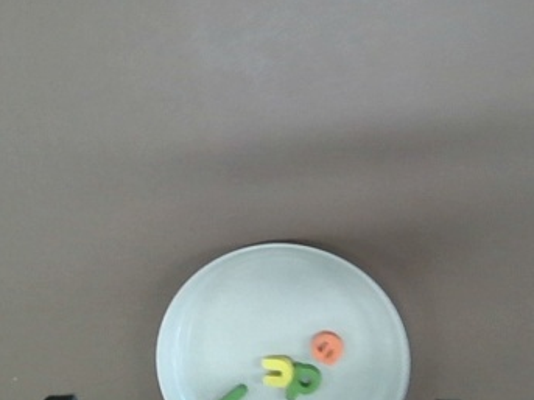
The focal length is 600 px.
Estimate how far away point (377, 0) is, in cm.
44.5
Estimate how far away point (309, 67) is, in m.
0.456
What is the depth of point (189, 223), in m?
0.481
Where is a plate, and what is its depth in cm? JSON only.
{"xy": [257, 302], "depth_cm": 48.6}
